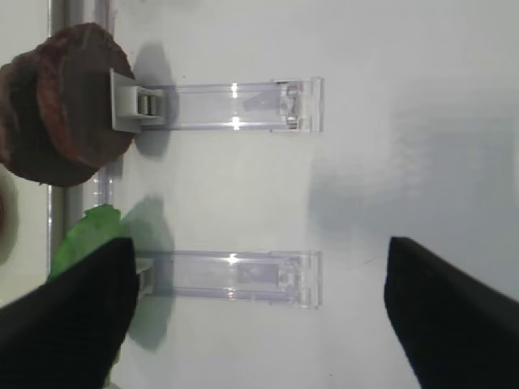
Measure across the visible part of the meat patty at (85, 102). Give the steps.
Physical span ≈ 8.3 cm
Opposite edges: (84, 24), (86, 164)
Apparent span = √((86 − 84)² + (164 − 24)²) = 140 px
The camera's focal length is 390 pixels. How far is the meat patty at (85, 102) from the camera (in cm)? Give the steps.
Depth = focal length × physical span ÷ apparent span = 390 × 8.3 ÷ 140 = 23.1 cm
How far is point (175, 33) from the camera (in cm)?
29.8
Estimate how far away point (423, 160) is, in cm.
26.9
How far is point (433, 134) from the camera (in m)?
0.27
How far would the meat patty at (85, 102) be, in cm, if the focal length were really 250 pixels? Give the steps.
Depth = focal length × physical span ÷ apparent span = 250 × 8.3 ÷ 140 = 14.8 cm
